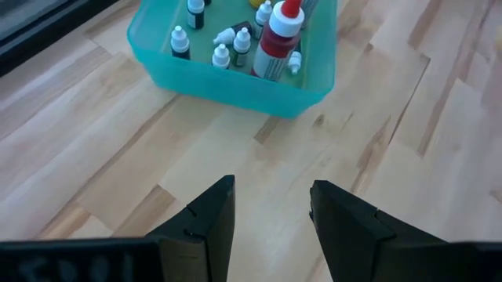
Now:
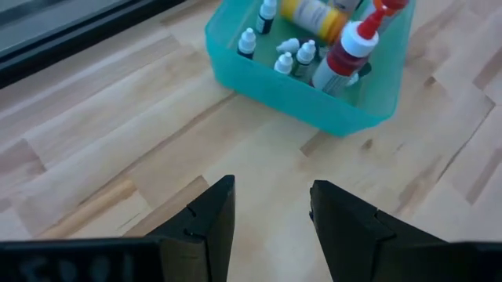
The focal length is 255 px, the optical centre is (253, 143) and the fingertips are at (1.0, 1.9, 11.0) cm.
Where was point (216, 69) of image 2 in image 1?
[153, 74]
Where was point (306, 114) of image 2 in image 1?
[253, 103]
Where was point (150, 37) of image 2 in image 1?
[77, 51]
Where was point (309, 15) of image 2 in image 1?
[238, 1]
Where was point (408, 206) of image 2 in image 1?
[366, 171]
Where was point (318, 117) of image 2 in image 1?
[265, 104]
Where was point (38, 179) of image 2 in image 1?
out of view
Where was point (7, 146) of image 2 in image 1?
out of view
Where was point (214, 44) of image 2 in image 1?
[143, 49]
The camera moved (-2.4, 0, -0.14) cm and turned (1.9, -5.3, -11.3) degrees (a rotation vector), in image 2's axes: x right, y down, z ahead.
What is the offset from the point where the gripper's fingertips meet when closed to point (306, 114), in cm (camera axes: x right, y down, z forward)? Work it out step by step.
In image 1: (253, 103)
Lens distortion: small
With the camera's turn undone = (253, 103) rotated by (-1.9, 5.3, 11.3) degrees = (283, 114)
Disparity in x = 283 − 306 = -23 px
Pixels from centre = 283 − 253 = 30 px
Depth = (focal length × move right − pixels from centre × move ahead) / disparity = (255 × (-2.4) − 30 × (-0.14)) / (-23) = (-612 − (-4.2)) / (-23) = -607.8 / (-23) = 26.4 cm
Right of the camera = (x − centre x) × depth / focal length = (306 − 253) × 26.4 / 255 = 5.5 cm
Down from the camera = (y − centre y) × depth / focal length = (114 − 143) × 26.4 / 255 = -3.0 cm
Offset = (right, down, depth) − fingertips = (5.5, -3.0, 26.4) − (1.0, 1.9, 11.0) = (4.5, -4.9, 15.4) cm
Is that point where the fingertips would close? no
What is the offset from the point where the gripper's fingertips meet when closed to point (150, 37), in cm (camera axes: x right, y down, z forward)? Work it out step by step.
In image 1: (77, 51)
Lens distortion: small, but there's too little parallax to triangulate reliably
Depth by eye ≈ 28.9 cm
Right of the camera ≈ -11.7 cm
Down from the camera ≈ -12.2 cm
Offset = (right, down, depth) − fingertips = (-11.7, -12.2, 28.9) − (1.0, 1.9, 11.0) = (-12.7, -14.1, 17.9) cm
Is that point where the fingertips would close? no
